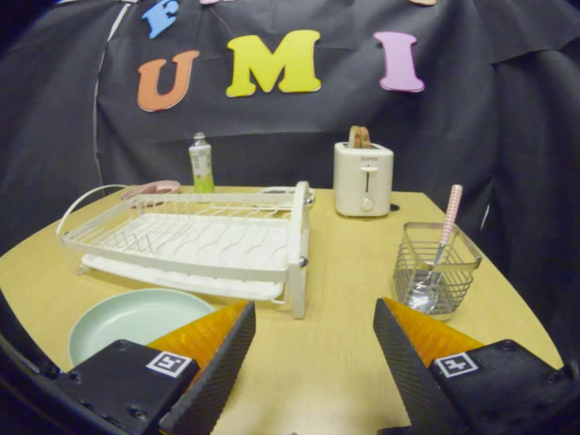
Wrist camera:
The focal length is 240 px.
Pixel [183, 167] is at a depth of 0.91 m.
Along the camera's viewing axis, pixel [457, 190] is 0.25 m out.
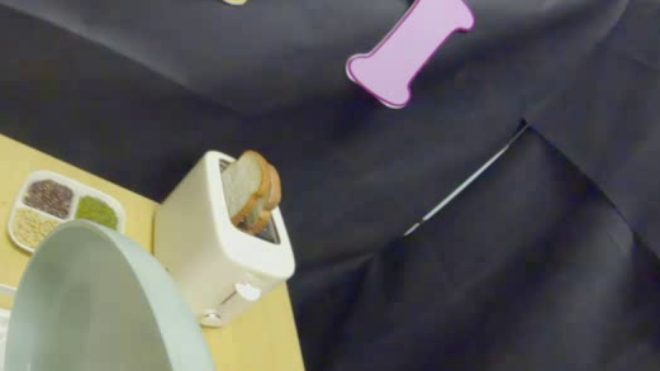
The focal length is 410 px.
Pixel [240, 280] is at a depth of 0.50 m.
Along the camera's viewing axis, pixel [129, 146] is 0.68 m out.
